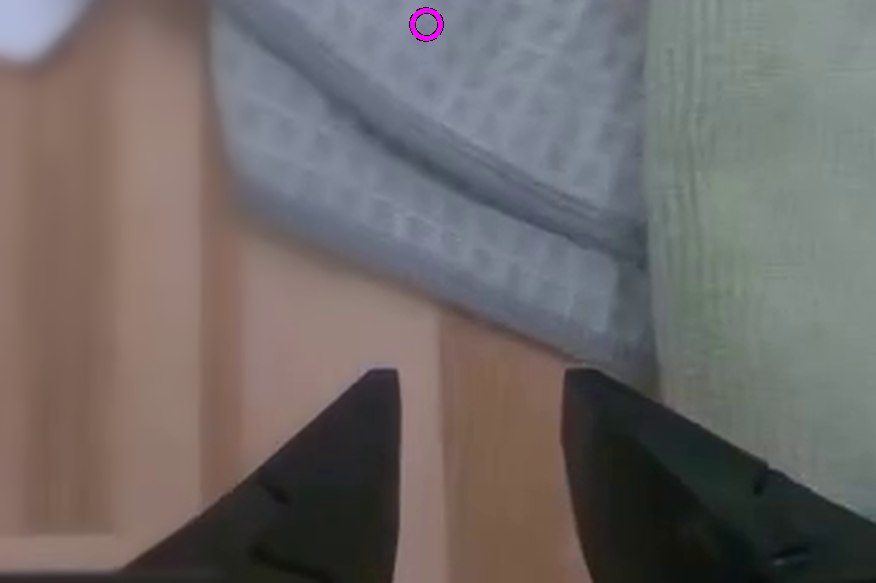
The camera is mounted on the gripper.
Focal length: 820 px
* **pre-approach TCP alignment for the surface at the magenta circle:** left 0.6 centimeters and up 4.2 centimeters
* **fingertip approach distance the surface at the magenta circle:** 6.4 centimeters
